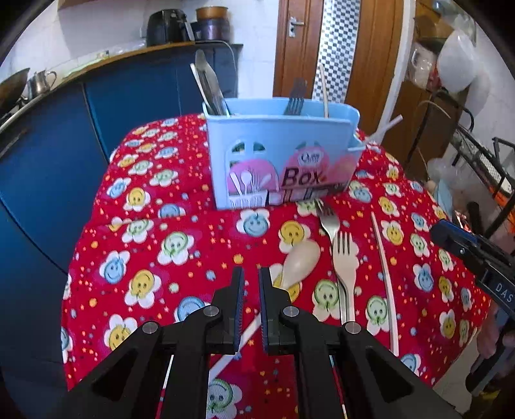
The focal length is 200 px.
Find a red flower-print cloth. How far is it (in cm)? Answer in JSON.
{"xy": [160, 165], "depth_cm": 27.9}
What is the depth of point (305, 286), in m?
0.169
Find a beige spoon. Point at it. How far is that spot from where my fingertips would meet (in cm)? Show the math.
Where the fingertips would meet: at (252, 272), depth ≈ 13.1 cm
Beige spoon: at (303, 258), depth ≈ 18.6 cm
Forward = object depth − fingertip depth = 18.6 − 13.1 = 5.5 cm
Right of the fingertips ≈ 4.8 cm
Down from the fingertips ≈ 0.1 cm
Distance = √(forward² + right² + down²) = √(5.5² + 4.8² + 0.1²) = 7.3 cm
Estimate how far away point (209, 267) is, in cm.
17.8
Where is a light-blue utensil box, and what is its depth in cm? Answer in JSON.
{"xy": [267, 156], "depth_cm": 18.2}
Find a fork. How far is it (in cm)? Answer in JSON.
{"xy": [294, 108], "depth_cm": 16.3}
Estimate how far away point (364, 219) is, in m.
0.221
